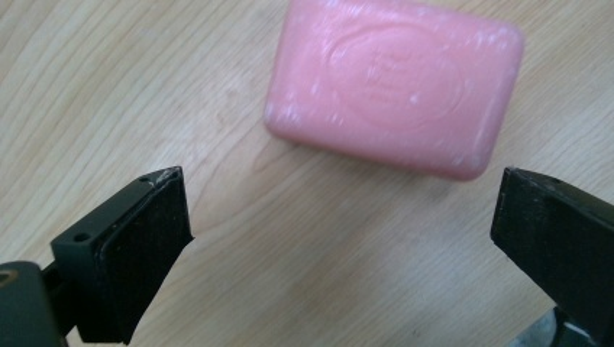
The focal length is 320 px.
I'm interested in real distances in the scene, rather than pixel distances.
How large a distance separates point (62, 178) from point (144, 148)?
40 millimetres

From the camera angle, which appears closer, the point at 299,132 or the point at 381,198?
the point at 299,132

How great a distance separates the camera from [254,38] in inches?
5.04

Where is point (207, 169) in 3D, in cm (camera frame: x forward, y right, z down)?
(13.3, -4.2, -0.2)

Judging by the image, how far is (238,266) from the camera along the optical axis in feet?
0.445

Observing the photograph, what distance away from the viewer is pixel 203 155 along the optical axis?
0.132 meters

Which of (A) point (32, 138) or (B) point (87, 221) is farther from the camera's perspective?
(A) point (32, 138)

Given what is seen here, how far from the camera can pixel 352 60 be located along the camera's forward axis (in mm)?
97

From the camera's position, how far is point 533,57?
123mm

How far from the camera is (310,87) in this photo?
0.098m

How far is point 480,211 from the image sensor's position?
5.05 inches

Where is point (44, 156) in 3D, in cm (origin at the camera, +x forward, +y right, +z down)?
(13.6, -11.5, -0.7)

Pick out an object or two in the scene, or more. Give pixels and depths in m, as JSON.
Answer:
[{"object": "ungrasped soap", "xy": [394, 83], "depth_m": 0.097}]

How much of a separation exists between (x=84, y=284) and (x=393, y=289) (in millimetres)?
111

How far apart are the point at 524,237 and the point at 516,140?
62 millimetres

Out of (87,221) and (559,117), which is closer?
(87,221)

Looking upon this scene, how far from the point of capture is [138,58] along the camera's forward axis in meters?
0.131

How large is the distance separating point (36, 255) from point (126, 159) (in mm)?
62
